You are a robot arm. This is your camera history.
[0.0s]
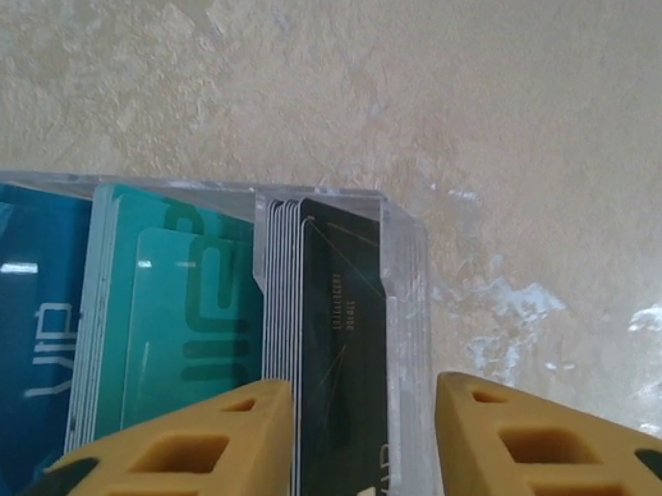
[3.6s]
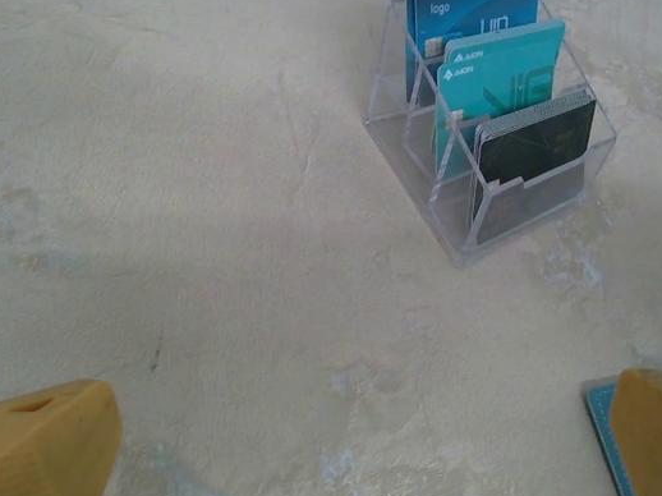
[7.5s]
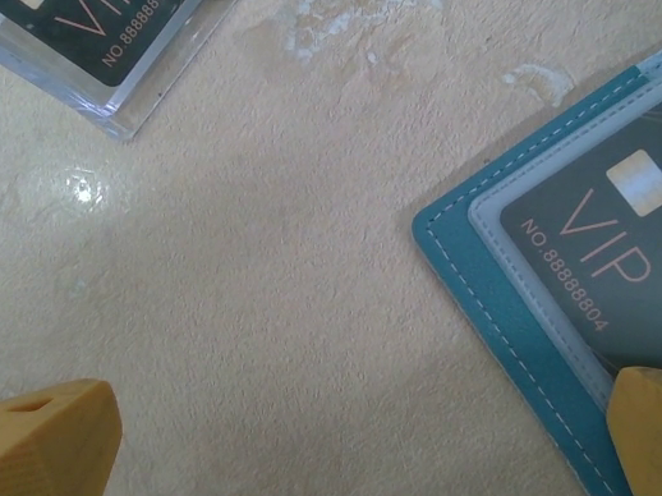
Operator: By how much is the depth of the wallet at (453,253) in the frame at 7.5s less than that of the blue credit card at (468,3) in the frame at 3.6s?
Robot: 13.8cm.
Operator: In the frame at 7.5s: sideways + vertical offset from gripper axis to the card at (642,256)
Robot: 5.4cm right, 2.3cm up.
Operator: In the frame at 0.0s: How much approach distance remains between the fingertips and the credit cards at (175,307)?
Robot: 2.8cm.
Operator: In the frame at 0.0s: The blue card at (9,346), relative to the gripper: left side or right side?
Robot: Left.
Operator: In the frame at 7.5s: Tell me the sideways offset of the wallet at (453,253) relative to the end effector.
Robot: 2.0cm right.
